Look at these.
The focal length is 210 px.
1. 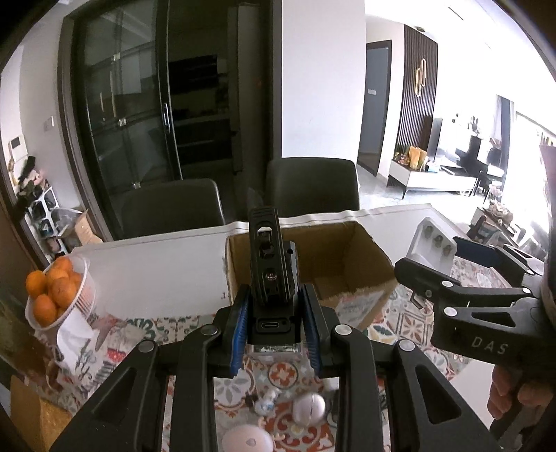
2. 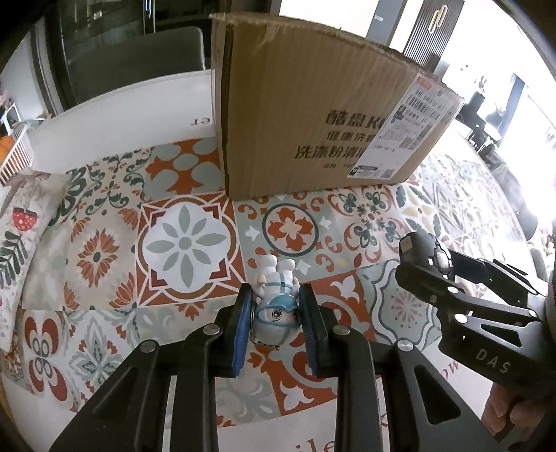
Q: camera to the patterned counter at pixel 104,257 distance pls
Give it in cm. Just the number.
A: 14.7
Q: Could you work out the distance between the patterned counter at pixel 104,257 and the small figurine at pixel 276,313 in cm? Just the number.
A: 16.3
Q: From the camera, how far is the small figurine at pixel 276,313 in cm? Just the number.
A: 10.1
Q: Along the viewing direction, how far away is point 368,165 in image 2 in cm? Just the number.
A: 19.3
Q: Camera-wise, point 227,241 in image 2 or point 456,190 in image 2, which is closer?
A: point 227,241 in image 2
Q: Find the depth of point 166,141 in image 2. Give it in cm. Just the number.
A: 22.5
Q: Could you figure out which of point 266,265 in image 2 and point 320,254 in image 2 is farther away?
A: point 320,254 in image 2
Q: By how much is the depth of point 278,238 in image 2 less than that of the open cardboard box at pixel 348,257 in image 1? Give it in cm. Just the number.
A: 23.0
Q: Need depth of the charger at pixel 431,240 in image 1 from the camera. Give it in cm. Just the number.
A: 15.6
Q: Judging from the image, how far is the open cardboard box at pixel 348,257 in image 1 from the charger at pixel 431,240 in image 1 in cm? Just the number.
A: 26.1
